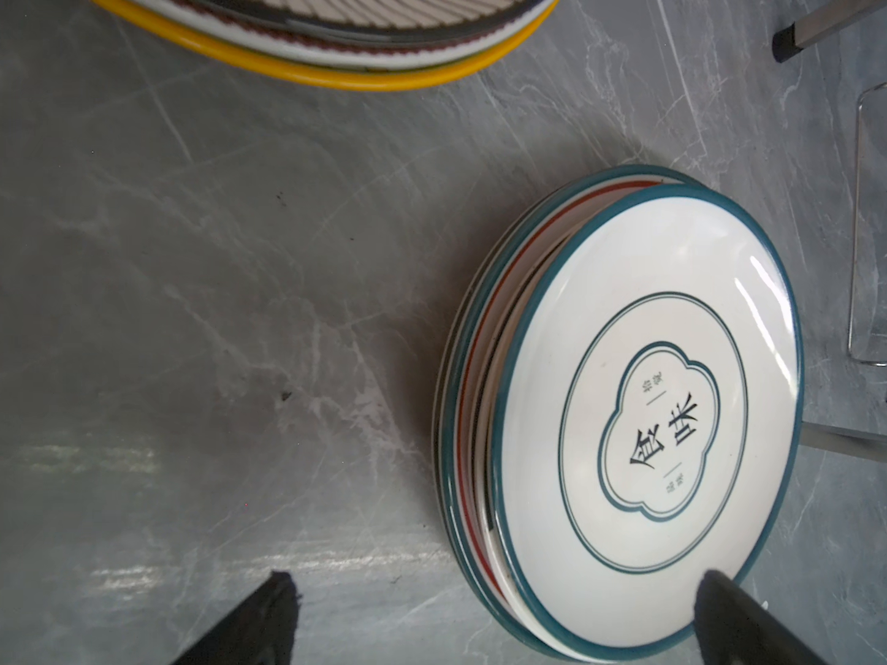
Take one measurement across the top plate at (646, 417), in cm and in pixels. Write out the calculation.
True size: about 17.6 cm
Opposite edges: (612, 659), (680, 185)
Size in the image = sqrt((680 - 612)^2 + (659 - 185)^2) = 479 px
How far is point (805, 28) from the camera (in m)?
0.24
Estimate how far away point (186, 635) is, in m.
0.13
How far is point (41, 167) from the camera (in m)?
0.11
